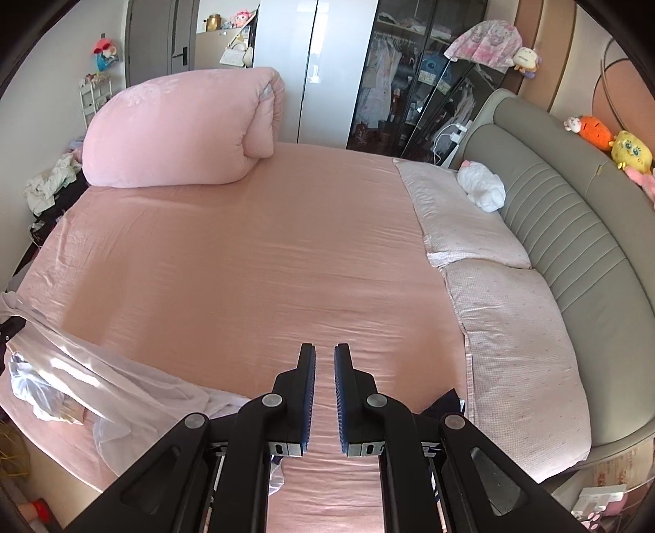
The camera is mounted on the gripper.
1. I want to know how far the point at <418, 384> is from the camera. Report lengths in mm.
I'd estimate 475 millimetres.
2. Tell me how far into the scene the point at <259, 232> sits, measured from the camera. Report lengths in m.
Close to 0.674 metres.
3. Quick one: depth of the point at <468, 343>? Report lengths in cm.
Roughly 54.5 centimetres from the viewpoint.
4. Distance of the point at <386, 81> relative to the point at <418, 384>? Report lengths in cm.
About 190.0 centimetres.
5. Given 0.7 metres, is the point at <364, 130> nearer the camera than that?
No.
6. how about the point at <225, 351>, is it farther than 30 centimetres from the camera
Yes.
